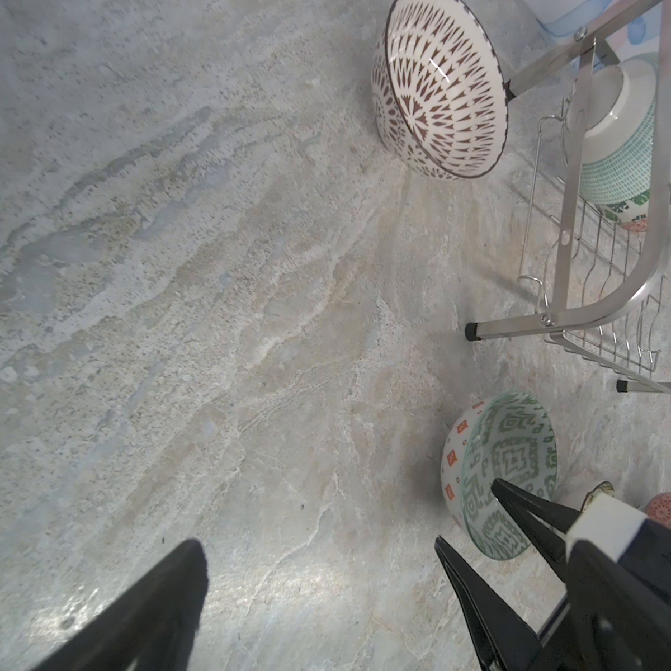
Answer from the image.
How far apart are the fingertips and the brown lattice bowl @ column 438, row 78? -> 31.4 cm
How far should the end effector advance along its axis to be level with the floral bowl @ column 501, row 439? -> 20.5 cm
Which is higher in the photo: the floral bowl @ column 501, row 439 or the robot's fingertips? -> the floral bowl @ column 501, row 439
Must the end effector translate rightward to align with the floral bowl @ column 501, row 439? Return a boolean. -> true
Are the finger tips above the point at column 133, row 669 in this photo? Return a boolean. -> true
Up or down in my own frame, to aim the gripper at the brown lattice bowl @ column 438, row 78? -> up
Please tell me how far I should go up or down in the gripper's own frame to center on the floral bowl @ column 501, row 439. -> 13.6 cm down
